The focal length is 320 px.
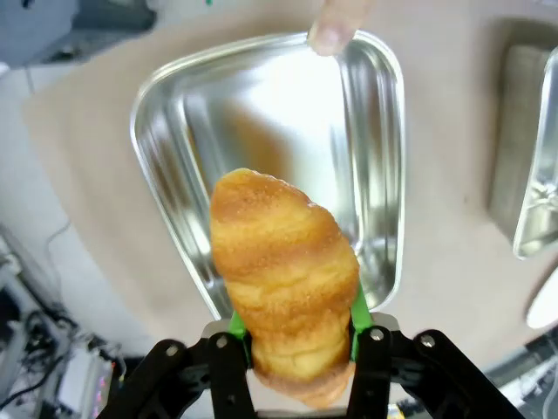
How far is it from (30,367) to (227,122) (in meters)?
1.763

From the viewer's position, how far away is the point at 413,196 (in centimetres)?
23.6

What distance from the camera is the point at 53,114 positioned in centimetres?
16.8

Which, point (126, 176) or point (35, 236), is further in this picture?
point (35, 236)

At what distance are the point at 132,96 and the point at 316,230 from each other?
14.5cm

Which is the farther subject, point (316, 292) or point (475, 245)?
point (475, 245)

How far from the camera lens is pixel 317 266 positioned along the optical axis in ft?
0.352

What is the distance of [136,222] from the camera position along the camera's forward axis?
0.221 m

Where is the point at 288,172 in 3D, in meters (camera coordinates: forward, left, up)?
(0.208, -0.006, 0.028)

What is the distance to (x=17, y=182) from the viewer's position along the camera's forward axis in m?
1.030

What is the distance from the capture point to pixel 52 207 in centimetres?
111.7

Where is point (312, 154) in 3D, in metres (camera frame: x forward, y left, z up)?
(0.203, -0.022, 0.039)

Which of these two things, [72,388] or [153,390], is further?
[72,388]

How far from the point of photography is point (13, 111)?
0.885 metres

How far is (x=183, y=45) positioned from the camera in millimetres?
161

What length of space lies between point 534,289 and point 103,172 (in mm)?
550

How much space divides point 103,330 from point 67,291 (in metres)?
0.337

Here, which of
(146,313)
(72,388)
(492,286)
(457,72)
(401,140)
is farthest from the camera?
(72,388)

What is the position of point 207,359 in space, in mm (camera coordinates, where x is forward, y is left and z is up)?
(95, 23, -48)

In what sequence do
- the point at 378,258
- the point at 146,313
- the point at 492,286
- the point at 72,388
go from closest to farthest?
the point at 378,258 < the point at 146,313 < the point at 492,286 < the point at 72,388

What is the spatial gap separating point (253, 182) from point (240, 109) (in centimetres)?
9.2

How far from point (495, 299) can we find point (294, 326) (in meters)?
0.380

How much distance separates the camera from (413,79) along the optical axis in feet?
0.605
